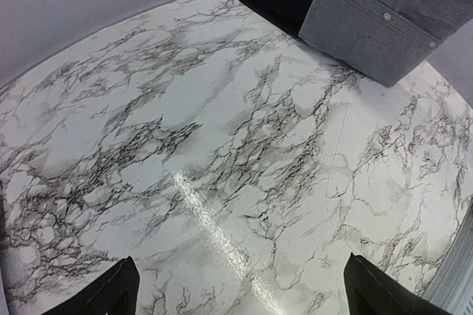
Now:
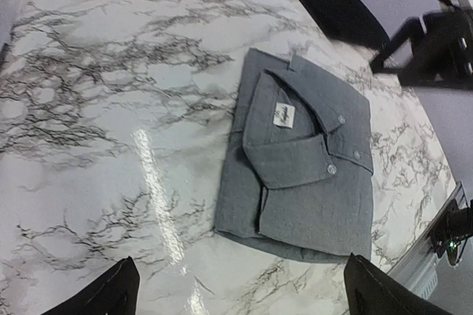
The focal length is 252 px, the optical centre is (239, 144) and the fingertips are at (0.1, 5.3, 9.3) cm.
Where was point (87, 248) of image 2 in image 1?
out of view
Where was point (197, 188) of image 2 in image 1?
[203, 278]
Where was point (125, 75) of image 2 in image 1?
[104, 190]
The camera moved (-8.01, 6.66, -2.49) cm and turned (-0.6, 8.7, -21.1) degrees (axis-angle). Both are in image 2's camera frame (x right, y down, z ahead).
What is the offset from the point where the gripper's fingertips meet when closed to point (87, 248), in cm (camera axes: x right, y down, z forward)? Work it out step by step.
In image 1: out of view, so can't triangulate
Depth by eye ≈ 19.2 cm
Right of the camera ≈ -14.2 cm
Down from the camera ≈ 9.7 cm
Offset = (right, down, depth) − fingertips = (-14.2, 9.7, 19.2) − (0.1, 5.3, 9.3) = (-14.3, 4.4, 9.9) cm
If I closed now, would that point be between the fingertips? no
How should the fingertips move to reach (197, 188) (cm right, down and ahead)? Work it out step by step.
In image 1: (203, 278)
Lens distortion: too large to triangulate
Depth by eye ≈ 25.8 cm
Right of the camera = (x − centre x) × depth ÷ focal length = (197 − 239) × 25.8 ÷ 252 = -4.3 cm
Down from the camera = (y − centre y) × depth ÷ focal length = (188 − 144) × 25.8 ÷ 252 = 4.5 cm
Offset = (right, down, depth) − fingertips = (-4.3, 4.5, 25.8) − (0.1, 5.3, 9.3) = (-4.4, -0.8, 16.5) cm
If I closed now, would that point be between the fingertips? no
